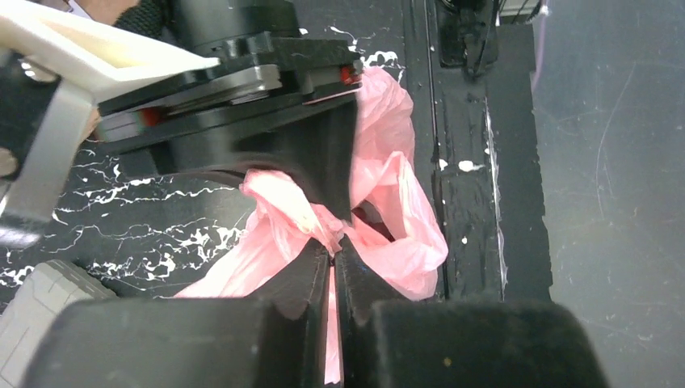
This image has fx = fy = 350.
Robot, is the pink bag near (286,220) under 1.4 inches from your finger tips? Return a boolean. true
